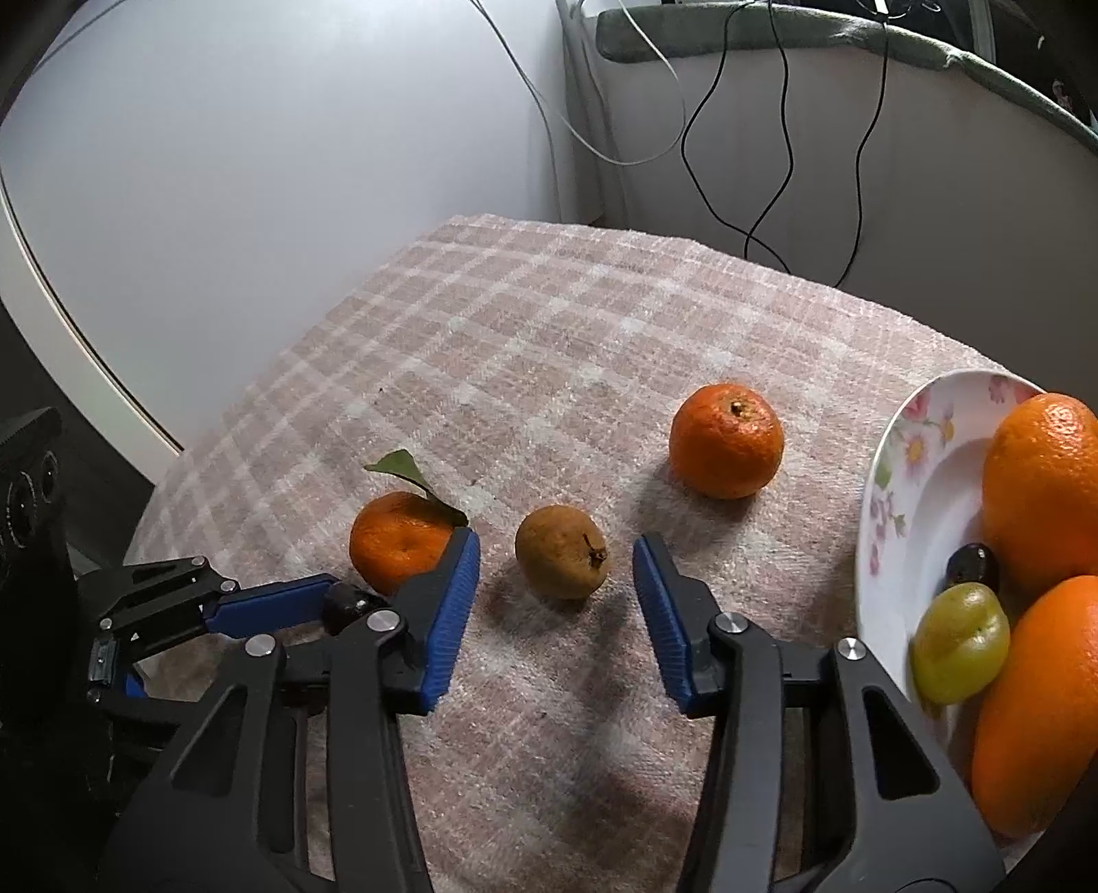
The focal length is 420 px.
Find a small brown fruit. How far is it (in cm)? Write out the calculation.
Position in the image: (558, 544)
Endpoints: (562, 505), (562, 598)
Size in the image = 598 - 505 = 93 px
Actual size: about 2.9 cm
Distance = focal length * actual size / size in the image = 420 * 2.9 / 93 = 13.1 cm
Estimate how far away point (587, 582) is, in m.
0.118
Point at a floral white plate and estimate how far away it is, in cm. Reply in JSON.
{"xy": [913, 500], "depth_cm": 9.7}
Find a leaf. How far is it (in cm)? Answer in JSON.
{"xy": [398, 463], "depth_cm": 13.7}
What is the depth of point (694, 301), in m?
0.210
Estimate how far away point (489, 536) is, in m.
0.151
